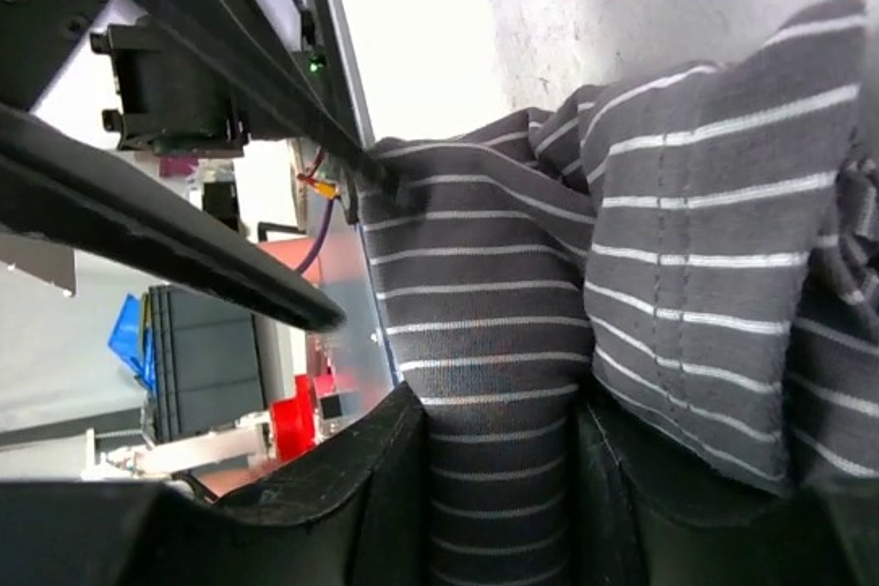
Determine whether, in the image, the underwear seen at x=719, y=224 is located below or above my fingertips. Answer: above
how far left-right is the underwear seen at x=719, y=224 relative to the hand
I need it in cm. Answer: right by 2.7
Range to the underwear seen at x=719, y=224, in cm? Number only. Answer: 7.1
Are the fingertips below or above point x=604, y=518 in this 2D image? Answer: above
